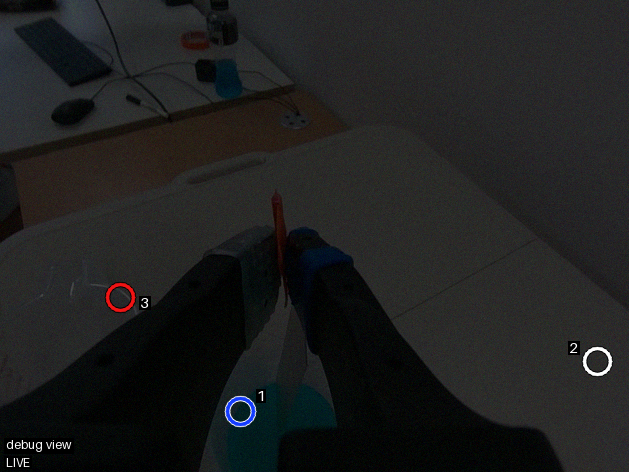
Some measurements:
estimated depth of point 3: 0.27 meters
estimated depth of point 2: 0.35 meters
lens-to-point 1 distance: 0.28 meters
